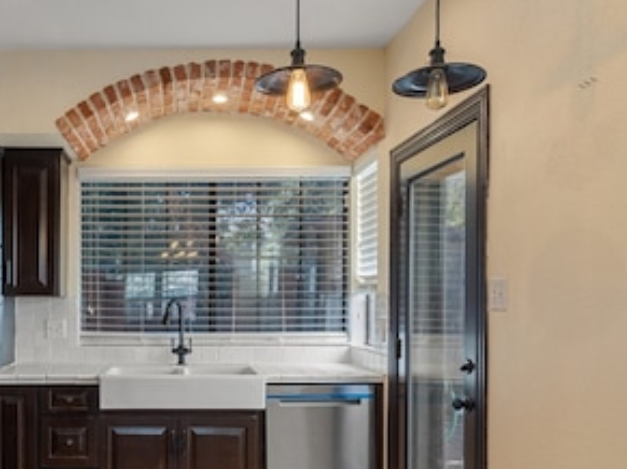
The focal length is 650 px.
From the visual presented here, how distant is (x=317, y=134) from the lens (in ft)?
14.3

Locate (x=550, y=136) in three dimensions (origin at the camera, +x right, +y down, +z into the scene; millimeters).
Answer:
(703, -289, 2253)

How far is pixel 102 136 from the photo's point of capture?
12.9 feet

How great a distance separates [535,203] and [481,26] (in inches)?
31.3

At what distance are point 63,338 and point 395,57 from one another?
2.55 meters

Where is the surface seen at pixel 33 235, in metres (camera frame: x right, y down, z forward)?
(-1.66, 0.00, 3.66)

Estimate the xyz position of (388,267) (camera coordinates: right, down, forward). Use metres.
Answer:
(0.38, 0.19, 3.65)

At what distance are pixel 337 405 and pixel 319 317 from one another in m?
0.87

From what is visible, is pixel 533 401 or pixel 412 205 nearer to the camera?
pixel 533 401

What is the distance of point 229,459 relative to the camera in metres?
3.44

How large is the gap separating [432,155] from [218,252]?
1.65 meters

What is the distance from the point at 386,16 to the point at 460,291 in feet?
4.70

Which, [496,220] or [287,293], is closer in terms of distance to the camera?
[496,220]

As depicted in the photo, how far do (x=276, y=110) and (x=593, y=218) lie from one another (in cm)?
250

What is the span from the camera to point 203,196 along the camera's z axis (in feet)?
14.0

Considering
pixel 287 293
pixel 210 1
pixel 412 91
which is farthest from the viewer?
pixel 287 293

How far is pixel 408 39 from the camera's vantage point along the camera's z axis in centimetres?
350

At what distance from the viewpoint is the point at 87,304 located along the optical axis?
406cm

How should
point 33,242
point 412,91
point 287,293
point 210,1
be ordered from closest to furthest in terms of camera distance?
1. point 412,91
2. point 210,1
3. point 33,242
4. point 287,293

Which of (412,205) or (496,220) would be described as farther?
(412,205)

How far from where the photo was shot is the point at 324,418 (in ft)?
11.7

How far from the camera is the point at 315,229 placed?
440 cm

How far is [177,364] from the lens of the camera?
401 cm
